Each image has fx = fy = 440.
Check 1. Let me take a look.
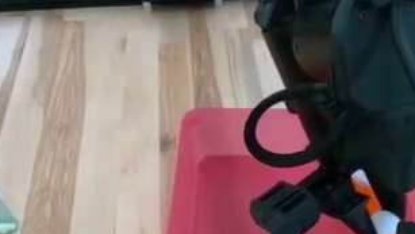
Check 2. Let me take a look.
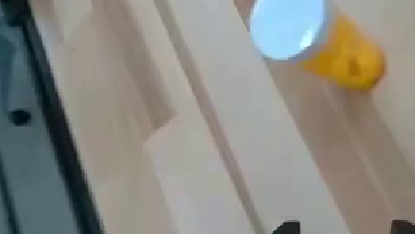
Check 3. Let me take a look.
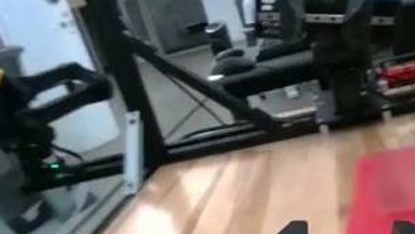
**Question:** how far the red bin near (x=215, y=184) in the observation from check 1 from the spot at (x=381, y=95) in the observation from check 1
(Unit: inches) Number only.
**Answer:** 11.7

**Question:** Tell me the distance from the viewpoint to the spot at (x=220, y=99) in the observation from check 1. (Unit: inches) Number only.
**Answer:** 24.6

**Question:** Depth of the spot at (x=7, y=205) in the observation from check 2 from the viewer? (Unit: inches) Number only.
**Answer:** 73.7

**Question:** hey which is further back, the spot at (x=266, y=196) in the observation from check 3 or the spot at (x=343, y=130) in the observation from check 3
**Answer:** spot at (x=343, y=130) in the observation from check 3

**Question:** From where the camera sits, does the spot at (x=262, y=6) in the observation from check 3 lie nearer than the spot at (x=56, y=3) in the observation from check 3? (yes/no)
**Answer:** yes

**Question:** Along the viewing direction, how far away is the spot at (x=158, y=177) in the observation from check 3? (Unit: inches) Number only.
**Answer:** 33.6

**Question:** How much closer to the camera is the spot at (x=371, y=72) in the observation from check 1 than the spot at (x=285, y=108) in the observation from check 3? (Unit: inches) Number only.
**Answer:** 30.4

